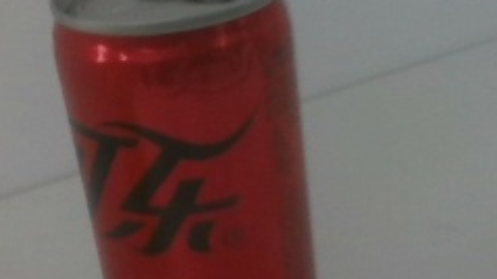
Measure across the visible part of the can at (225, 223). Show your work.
Physical size: about 5.3 cm
Edges: (99, 251), (306, 206)
Apparent size = sqrt((306 - 99)^2 + (251 - 206)^2) = 212 px
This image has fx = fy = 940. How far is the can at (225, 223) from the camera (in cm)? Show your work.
Depth = focal length * physical size / apparent size = 940 * 5.3 / 212 = 23.5 cm
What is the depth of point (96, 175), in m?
0.217
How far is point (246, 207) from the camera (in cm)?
21.9
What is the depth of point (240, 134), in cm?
21.0
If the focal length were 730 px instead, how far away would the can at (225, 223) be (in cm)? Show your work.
Depth = focal length * physical size / apparent size = 730 * 5.3 / 212 = 18.2 cm
